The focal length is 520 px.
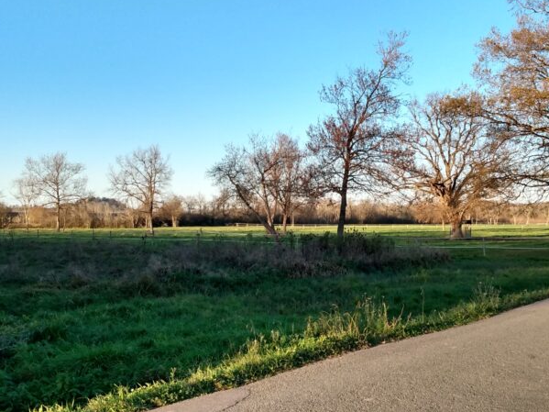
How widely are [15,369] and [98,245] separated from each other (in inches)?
1007

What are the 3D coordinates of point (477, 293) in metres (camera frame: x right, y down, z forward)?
(5.13, 2.21, 12.71)

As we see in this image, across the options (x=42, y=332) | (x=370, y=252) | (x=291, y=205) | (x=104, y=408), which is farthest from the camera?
(x=291, y=205)

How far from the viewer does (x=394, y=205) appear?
29.5m

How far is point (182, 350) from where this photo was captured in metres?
8.68

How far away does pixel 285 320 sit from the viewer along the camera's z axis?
10843 millimetres

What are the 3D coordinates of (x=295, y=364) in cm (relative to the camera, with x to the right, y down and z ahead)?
(27, 196, 646)

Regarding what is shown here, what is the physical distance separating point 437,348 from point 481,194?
64.3 feet

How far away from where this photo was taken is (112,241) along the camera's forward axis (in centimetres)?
3652

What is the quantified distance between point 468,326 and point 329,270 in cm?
1068

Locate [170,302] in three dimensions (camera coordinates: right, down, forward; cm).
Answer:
(-259, 244, 1349)

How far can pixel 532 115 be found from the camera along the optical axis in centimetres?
2271

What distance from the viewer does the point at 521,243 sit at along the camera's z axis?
3589 centimetres

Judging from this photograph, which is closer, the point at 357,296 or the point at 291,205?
the point at 357,296

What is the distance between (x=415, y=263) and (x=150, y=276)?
11.4 m

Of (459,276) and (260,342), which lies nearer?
(260,342)

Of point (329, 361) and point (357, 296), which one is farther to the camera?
point (357, 296)

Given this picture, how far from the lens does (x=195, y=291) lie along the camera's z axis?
15.7 meters

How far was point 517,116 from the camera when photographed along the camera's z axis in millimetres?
23125

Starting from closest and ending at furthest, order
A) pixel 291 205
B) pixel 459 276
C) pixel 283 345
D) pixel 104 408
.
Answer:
pixel 104 408 → pixel 283 345 → pixel 459 276 → pixel 291 205

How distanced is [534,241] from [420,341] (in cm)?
3530

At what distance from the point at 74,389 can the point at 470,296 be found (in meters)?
9.36

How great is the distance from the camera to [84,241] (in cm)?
3721
